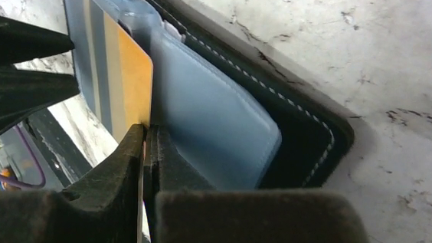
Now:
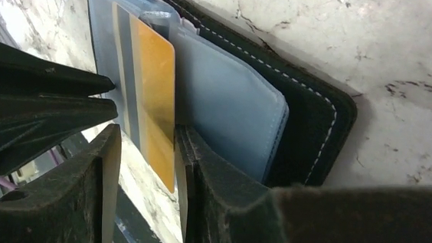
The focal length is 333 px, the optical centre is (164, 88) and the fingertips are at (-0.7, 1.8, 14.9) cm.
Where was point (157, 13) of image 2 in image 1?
[135, 14]
